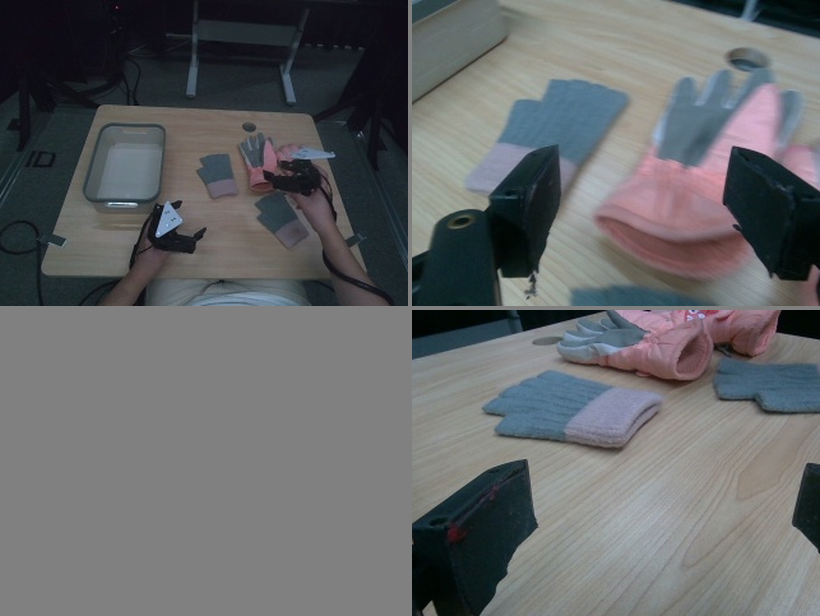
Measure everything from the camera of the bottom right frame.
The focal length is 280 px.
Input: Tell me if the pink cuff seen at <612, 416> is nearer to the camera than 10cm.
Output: no
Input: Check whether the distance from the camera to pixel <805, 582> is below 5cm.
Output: no
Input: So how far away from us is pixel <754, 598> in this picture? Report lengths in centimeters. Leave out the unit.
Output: 11.8
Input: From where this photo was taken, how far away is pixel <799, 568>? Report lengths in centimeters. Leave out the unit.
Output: 12.7
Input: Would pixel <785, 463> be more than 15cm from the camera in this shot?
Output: yes
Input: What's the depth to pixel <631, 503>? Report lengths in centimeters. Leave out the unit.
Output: 16.9
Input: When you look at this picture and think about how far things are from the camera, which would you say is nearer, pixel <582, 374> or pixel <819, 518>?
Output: pixel <819, 518>
